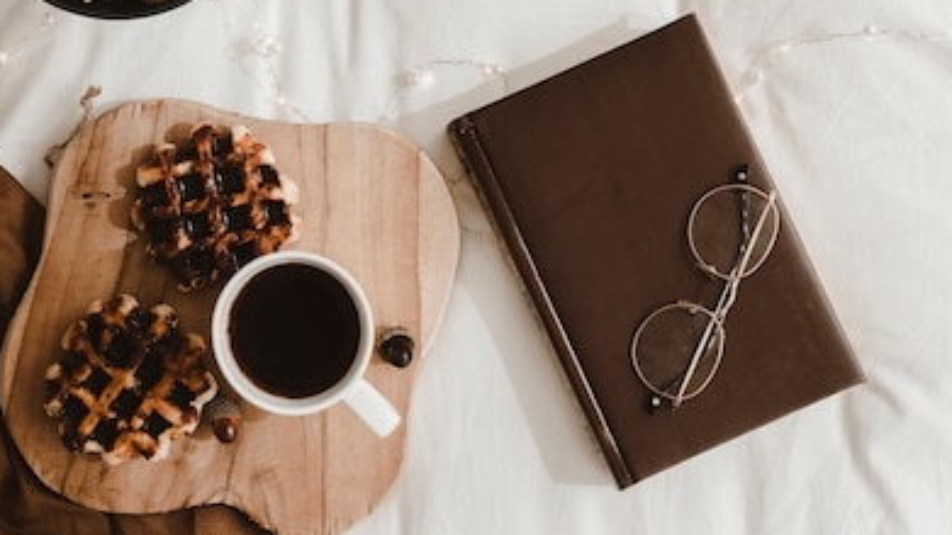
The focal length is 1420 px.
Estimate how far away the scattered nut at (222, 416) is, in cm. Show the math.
Opposite edges: (223, 394), (223, 444)
Actual size ~ 3.1 cm
Size in pixels = 444 - 394 = 50 px
Depth = focal length * actual size / size in pixels = 1420 * 3.1 / 50 = 88.0 cm
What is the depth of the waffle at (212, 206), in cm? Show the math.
Opposite edges: (133, 229), (272, 152)
Actual size ~ 9.9 cm
Size in pixels = sqrt((272 - 133)**2 + (229 - 152)**2) = 159 px
Depth = focal length * actual size / size in pixels = 1420 * 9.9 / 159 = 88.4 cm
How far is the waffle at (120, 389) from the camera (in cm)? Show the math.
Opposite edges: (43, 381), (217, 382)
Actual size ~ 10.6 cm
Size in pixels = sqrt((217 - 43)**2 + (382 - 381)**2) = 174 px
Depth = focal length * actual size / size in pixels = 1420 * 10.6 / 174 = 86.5 cm
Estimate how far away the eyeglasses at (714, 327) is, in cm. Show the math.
Opposite edges: (752, 183), (649, 412)
Actual size ~ 15.9 cm
Size in pixels = sqrt((752 - 649)**2 + (412 - 183)**2) = 251 px
Depth = focal length * actual size / size in pixels = 1420 * 15.9 / 251 = 90.0 cm
